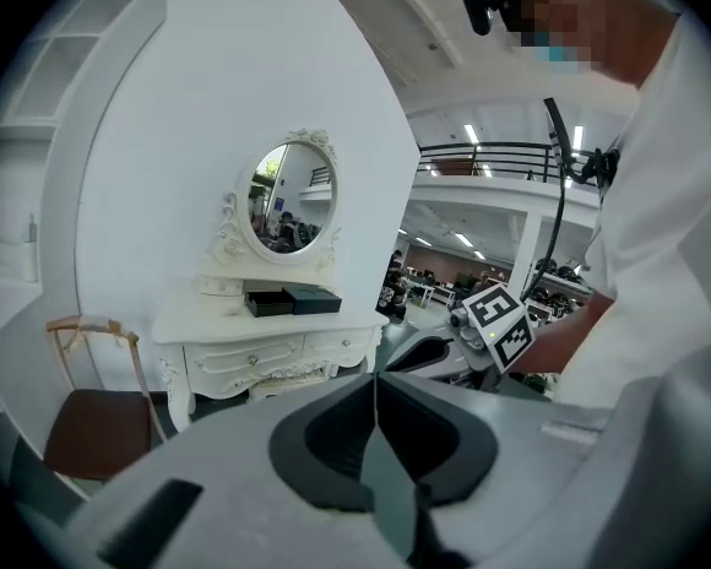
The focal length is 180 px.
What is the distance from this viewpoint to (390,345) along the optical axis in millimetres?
2479

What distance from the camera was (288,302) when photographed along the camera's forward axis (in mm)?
771

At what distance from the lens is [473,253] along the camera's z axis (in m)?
5.428

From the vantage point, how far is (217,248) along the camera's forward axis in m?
0.736

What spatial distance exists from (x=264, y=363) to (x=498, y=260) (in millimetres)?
6611

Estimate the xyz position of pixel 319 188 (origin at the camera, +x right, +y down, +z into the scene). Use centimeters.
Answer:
(-22.1, -57.6, 103.1)

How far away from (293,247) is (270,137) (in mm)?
595

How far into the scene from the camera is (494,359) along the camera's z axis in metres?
0.170

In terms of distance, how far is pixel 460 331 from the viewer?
0.722 ft

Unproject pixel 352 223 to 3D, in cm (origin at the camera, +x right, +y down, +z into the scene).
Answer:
(-2.3, -41.7, 123.4)

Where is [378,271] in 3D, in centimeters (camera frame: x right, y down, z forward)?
(19.6, -11.3, 158.7)

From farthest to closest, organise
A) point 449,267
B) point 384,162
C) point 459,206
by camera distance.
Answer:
point 449,267
point 459,206
point 384,162

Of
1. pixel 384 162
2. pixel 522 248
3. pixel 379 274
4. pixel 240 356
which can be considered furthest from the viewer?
pixel 522 248

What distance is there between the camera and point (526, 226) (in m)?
2.131

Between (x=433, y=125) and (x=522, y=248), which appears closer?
(x=522, y=248)

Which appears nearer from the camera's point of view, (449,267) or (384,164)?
(384,164)

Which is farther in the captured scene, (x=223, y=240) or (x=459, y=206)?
(x=459, y=206)

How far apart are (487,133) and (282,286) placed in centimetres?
560.9

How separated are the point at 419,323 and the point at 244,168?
4.015 metres

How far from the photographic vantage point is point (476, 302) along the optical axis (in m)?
0.219

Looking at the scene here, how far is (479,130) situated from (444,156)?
1.421m

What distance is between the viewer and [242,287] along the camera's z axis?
768 millimetres

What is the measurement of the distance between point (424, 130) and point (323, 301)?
17.328 feet
